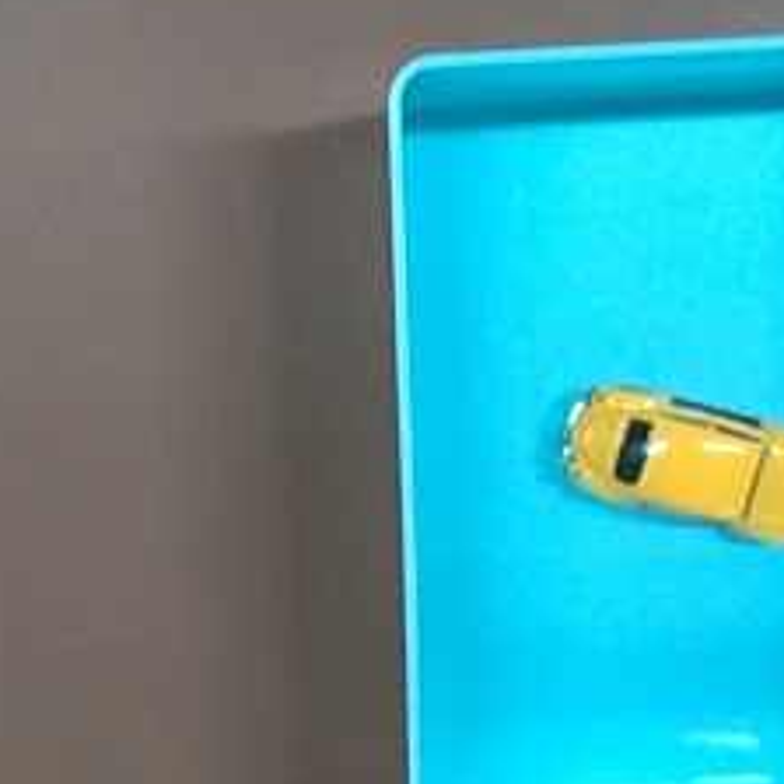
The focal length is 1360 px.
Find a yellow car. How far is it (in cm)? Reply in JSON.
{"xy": [747, 474], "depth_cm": 53.1}
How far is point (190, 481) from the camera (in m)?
0.578
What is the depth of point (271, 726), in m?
0.594
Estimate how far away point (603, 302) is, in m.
0.557
